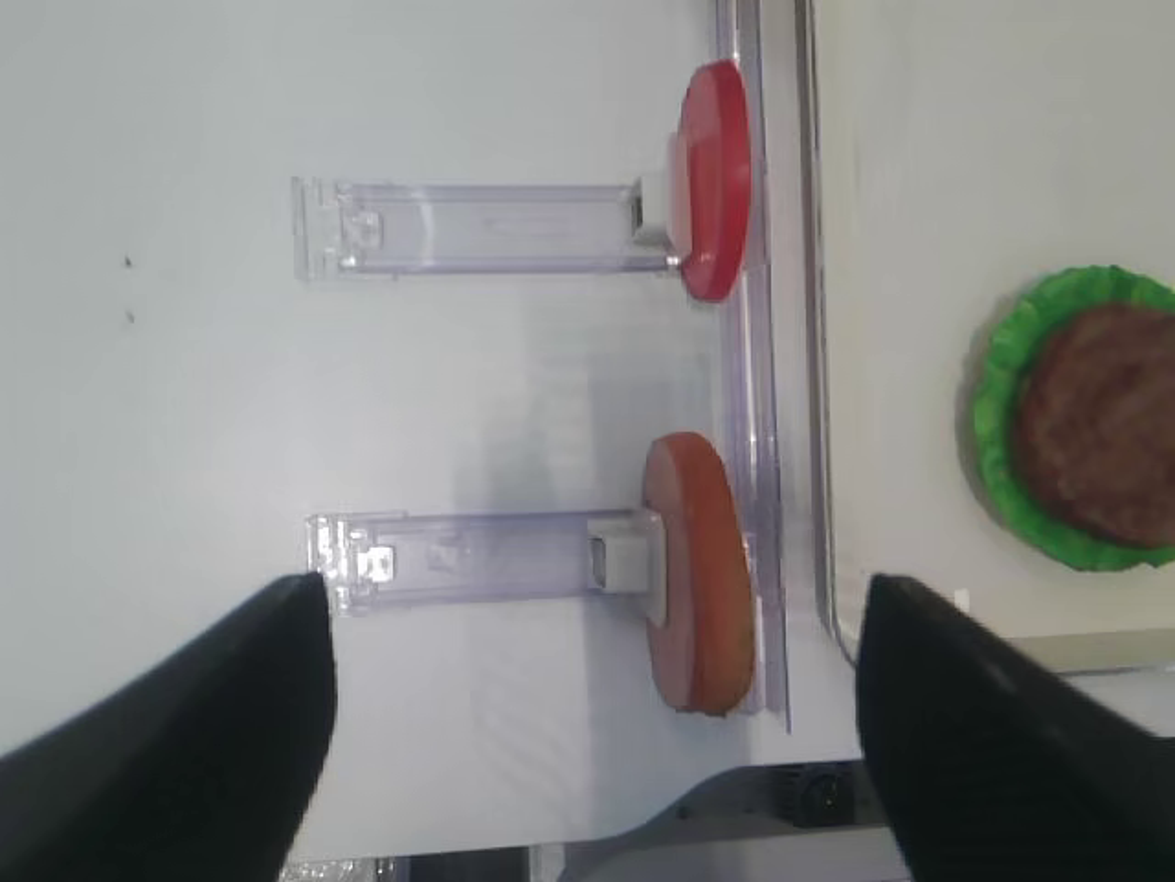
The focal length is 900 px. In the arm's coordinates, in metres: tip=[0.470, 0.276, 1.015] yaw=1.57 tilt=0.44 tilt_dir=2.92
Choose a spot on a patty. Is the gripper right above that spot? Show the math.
Patty: pixel (1095, 412)
Where the gripper would land: (527, 506)
Error right in the picture ≈ 0.212 m
Error up in the picture ≈ 0.034 m
Picture right, in the arm's axes = (cos(yaw), sin(yaw)) = (cos(1.57), sin(1.57)) = (0.001, 1.000)
Picture up, in the arm's axes = (-sin(yaw), cos(yaw)) = (-1.000, 0.001)
Move = error right × picture right + error up × picture up = 0.212 × (0.001, 1.000) + 0.034 × (-1.000, 0.001) = (-0.034, 0.212) m
Target = tip + move = (0.470, 0.276) + (-0.034, 0.212) = (0.436, 0.488) m
Distance to move = √((-0.034)² + 0.212²) = 0.215 m
Lined up (within 0.02 m)? 0.215 ≥ 0.02, so no
